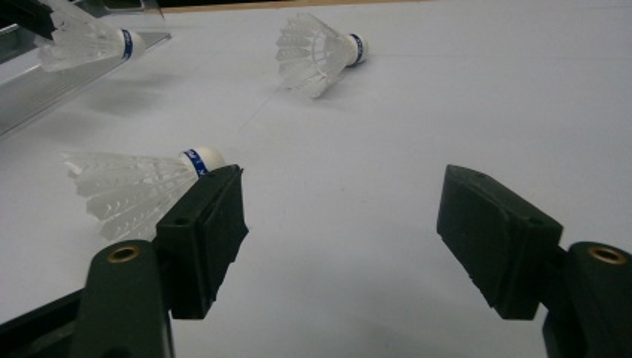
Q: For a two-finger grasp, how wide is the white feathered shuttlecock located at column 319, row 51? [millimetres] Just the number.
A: 58
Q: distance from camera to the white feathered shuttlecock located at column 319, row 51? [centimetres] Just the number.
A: 26.0
